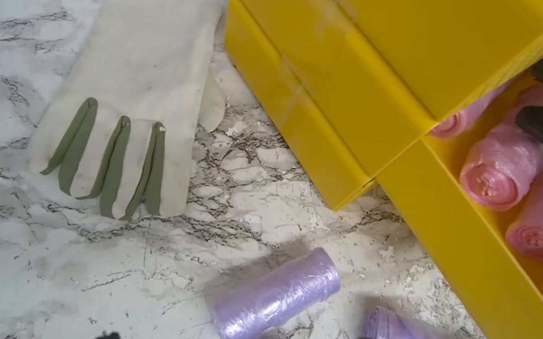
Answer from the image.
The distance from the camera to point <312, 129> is 29 cm.
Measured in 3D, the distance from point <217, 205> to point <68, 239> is 13 cm.
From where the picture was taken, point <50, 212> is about 27 cm away.
